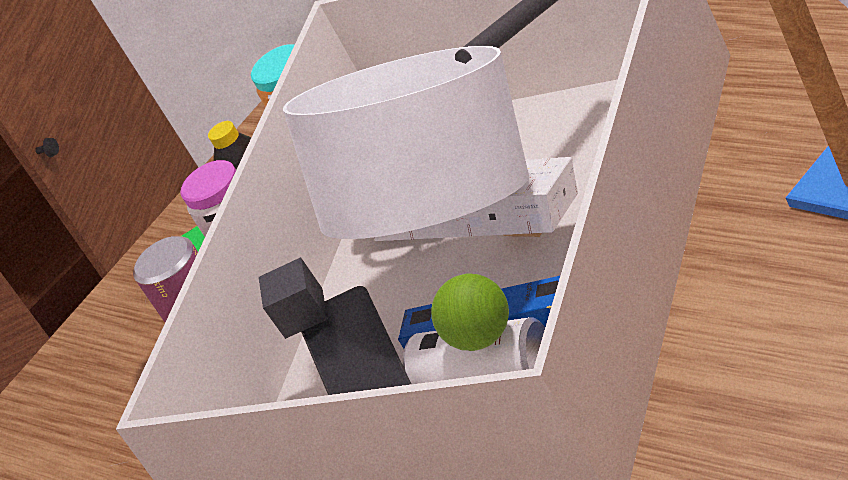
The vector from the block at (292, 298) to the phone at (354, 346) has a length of 0.2 feet.
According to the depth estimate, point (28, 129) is 9.6 feet from the camera.
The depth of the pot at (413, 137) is 5.9 feet.
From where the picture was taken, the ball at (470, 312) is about 5.9 feet away.
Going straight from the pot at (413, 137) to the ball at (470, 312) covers 0.5 feet.
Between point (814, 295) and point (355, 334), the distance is 1.3 feet.
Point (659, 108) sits 6.3 feet from the camera.
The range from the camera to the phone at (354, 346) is 6.2 feet.
